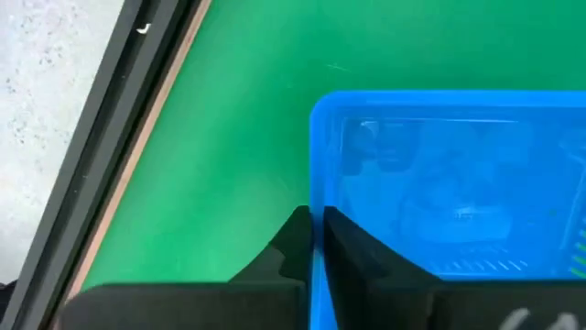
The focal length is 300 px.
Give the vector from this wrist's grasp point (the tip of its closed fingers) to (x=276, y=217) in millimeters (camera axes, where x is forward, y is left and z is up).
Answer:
(47, 20, -7)

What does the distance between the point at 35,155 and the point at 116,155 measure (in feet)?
0.176

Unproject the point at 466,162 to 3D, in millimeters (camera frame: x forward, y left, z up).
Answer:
(127, -74, 2)

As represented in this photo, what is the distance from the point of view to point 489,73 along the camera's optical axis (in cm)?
12.8

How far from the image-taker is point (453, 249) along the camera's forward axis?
14.1 cm

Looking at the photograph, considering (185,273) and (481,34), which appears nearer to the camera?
(481,34)

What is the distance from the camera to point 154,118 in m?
0.144

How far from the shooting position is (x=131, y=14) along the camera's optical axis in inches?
4.56

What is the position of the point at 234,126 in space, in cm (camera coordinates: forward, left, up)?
(14.3, 2.9, 2.0)

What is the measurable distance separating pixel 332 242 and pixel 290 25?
9.5 centimetres

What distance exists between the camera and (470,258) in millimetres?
142

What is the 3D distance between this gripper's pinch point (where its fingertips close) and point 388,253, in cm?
4.3

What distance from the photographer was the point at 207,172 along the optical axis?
0.498 ft

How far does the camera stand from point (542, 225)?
0.136 metres

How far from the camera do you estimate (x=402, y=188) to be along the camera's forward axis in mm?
132

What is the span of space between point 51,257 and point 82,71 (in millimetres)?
99

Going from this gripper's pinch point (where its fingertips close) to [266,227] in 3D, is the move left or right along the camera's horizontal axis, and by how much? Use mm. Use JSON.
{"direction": "left", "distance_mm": 25}

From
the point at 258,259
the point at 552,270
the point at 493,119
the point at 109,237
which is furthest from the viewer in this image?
the point at 109,237

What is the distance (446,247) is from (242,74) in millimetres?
126

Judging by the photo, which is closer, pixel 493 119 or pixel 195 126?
pixel 493 119

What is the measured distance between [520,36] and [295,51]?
95 mm

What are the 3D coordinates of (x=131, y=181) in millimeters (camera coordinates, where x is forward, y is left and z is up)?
(155, 87, -7)

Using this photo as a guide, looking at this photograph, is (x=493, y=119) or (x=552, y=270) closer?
(x=493, y=119)

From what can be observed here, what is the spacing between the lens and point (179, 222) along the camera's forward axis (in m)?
0.162

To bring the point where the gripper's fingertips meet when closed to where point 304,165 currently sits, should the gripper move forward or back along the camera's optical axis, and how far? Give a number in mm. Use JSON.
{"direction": "forward", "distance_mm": 37}

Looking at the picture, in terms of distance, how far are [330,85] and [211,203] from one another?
85mm

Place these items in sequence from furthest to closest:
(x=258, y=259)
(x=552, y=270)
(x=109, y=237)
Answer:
(x=109, y=237)
(x=552, y=270)
(x=258, y=259)
